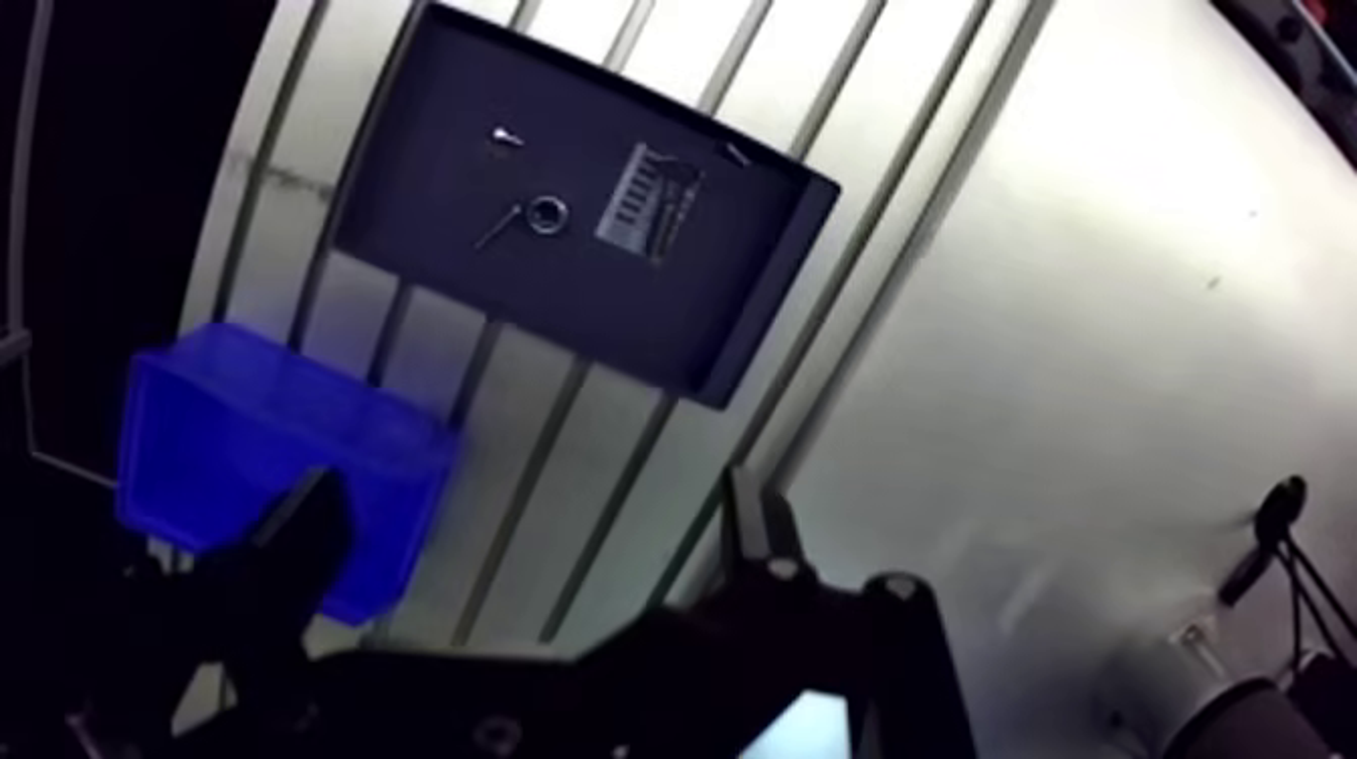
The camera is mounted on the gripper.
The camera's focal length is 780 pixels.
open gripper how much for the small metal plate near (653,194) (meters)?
~0.037 meters

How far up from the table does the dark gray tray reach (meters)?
~0.021 meters

